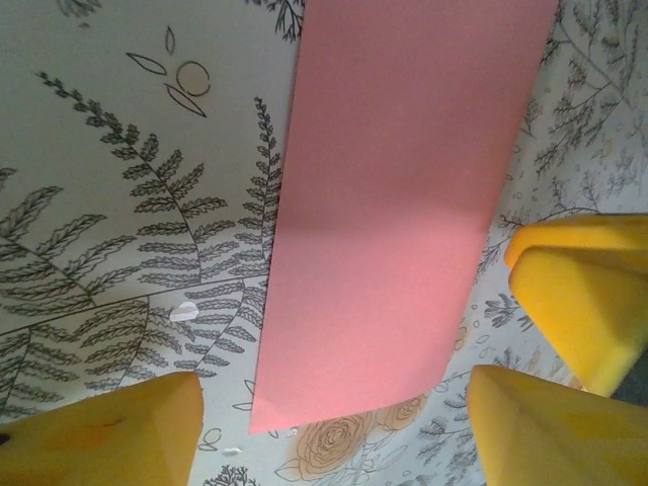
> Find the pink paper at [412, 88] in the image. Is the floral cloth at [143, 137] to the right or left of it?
left
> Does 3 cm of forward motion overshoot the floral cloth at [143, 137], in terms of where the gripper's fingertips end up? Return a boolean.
true
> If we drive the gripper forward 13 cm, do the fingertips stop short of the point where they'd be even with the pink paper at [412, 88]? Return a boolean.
false
